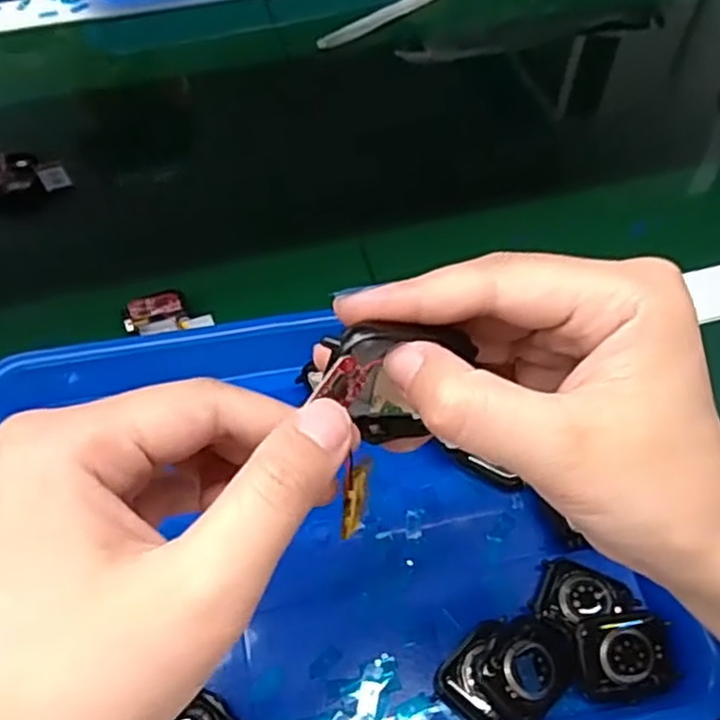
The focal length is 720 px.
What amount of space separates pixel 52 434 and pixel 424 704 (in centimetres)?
22.5

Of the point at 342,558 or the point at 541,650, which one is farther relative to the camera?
the point at 342,558

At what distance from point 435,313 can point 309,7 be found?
1.988ft

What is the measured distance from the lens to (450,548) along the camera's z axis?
34.7cm

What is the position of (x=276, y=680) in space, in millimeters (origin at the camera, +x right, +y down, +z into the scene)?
(-37, 145, 312)

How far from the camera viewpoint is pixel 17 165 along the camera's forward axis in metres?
0.54

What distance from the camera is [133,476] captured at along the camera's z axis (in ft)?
0.53

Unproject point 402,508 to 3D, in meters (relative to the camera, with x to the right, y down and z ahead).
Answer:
(0.021, 0.076, 0.358)

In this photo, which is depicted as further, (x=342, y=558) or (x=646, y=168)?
(x=646, y=168)

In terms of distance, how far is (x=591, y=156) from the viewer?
1896 mm

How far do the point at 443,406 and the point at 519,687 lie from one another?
0.583 ft

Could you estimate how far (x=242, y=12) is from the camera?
698 millimetres

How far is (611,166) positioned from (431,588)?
1.72 meters

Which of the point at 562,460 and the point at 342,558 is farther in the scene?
the point at 342,558

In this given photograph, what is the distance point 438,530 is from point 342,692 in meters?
0.09

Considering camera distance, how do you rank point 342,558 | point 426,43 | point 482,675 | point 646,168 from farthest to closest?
1. point 646,168
2. point 426,43
3. point 342,558
4. point 482,675

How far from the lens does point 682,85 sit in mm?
1524

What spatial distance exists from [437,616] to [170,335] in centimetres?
22.5

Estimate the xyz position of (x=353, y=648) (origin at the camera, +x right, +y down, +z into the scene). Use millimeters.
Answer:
(-3, 135, 323)

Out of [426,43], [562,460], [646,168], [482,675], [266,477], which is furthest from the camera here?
[646,168]

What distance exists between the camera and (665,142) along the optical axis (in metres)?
1.64

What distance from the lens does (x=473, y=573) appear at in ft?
1.11

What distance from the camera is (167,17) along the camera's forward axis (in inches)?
27.36
